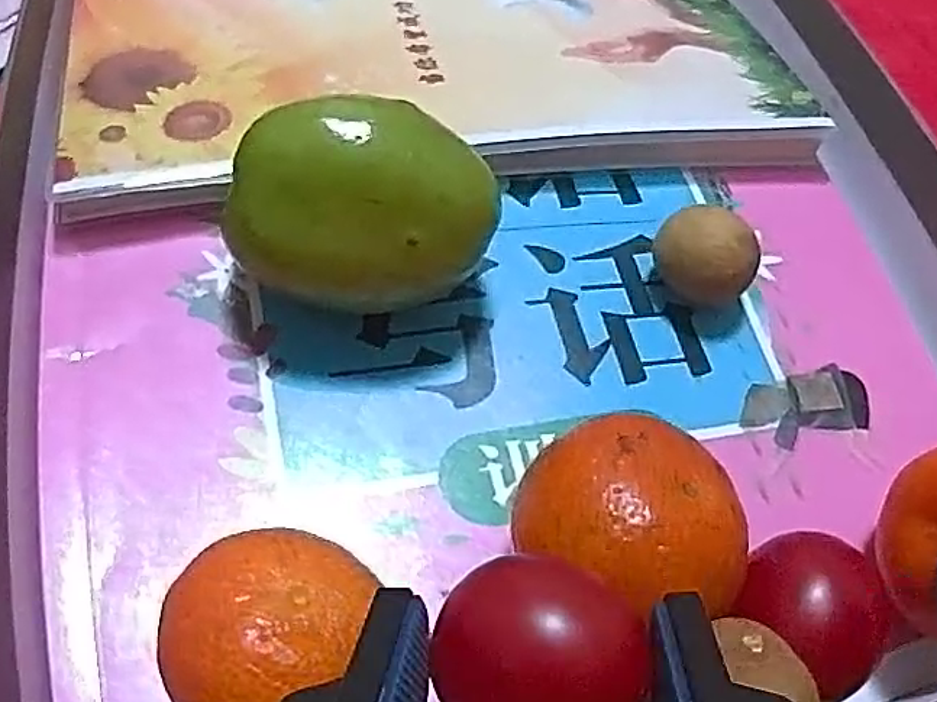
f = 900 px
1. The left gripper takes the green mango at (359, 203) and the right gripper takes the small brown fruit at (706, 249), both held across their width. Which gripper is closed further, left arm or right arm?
Right arm.
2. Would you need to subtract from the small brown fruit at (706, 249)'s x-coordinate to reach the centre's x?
Yes.
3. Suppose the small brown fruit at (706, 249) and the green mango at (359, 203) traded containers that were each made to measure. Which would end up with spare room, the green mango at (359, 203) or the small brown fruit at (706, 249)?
The small brown fruit.
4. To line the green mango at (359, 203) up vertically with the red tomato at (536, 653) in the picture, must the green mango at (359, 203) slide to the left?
No.
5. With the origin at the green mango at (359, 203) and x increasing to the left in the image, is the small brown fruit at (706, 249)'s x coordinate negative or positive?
Negative.
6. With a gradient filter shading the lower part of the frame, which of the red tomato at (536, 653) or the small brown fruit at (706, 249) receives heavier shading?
The red tomato.
